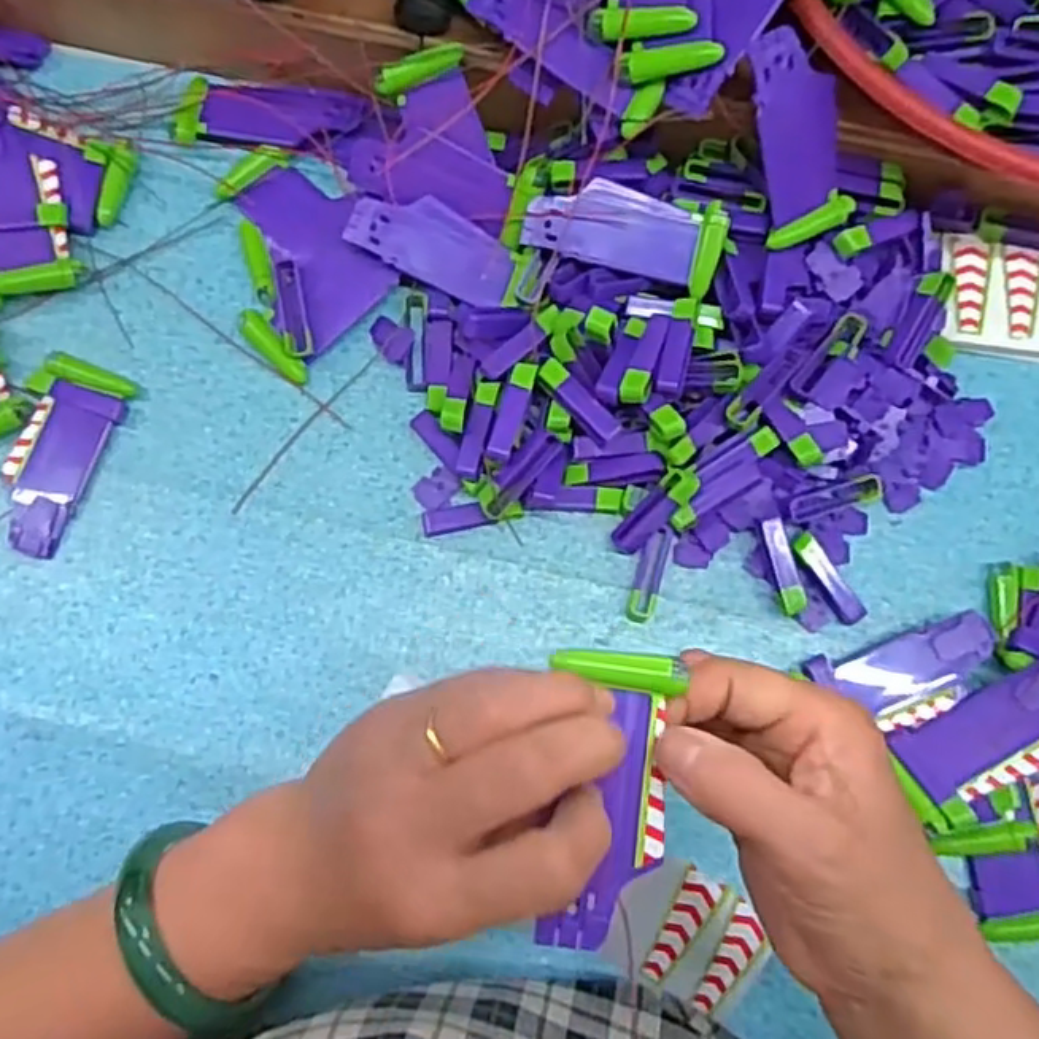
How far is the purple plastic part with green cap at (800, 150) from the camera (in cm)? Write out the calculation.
Endpoints: (788, 26), (809, 239)
Physical size ≈ 9.2 cm
Size in the image = √((809 − 788)² + (239 − 26)²) = 214 px
Focal length ≈ 930 px
Distance = focal length × physical size / size in the image = 930 × 9.2 / 214 = 40.0 cm
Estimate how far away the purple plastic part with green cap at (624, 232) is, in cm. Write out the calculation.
Endpoints: (528, 204), (718, 262)
Physical size ≈ 9.1 cm
Size in the image = √((718 − 528)² + (262 − 204)²) = 199 px
Distance = focal length × physical size / size in the image = 930 × 9.1 / 199 = 42.5 cm
